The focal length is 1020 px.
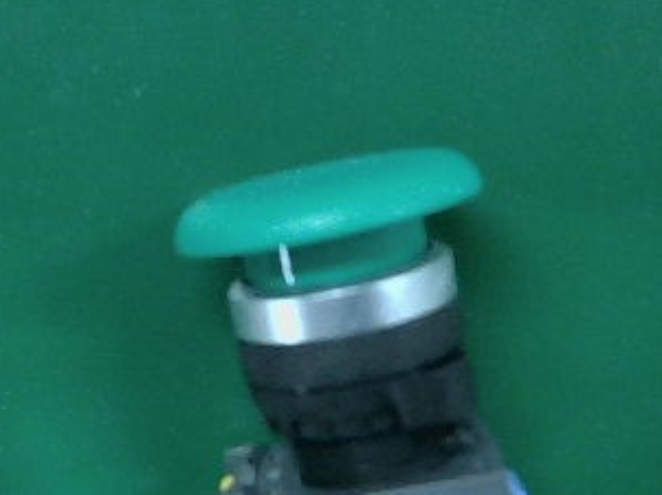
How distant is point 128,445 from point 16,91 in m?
0.055

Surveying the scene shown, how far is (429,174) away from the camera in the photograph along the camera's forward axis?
0.432 feet

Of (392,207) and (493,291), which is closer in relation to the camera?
(392,207)

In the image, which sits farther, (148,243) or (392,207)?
(148,243)

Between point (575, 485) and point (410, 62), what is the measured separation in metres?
0.066

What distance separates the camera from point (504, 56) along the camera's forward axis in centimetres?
14.7

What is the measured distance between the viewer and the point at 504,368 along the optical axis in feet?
0.496

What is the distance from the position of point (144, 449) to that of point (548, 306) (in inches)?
2.50

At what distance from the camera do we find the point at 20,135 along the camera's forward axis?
0.147 m

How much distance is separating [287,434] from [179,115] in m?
0.048

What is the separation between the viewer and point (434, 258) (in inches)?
5.22

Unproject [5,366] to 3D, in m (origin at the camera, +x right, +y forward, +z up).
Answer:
(-0.049, 0.150, -0.018)

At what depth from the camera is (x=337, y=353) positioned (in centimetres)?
13.0

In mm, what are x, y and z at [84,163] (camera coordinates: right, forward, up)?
(-36, 148, 12)

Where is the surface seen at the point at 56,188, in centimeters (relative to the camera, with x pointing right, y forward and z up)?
(-4.0, 14.8, 0.9)

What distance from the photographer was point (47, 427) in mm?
151

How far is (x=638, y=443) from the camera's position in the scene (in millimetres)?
152

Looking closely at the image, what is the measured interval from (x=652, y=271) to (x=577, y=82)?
29mm

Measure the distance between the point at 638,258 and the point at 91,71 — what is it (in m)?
0.083

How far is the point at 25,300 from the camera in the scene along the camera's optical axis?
149mm

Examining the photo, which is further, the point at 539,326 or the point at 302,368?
the point at 539,326
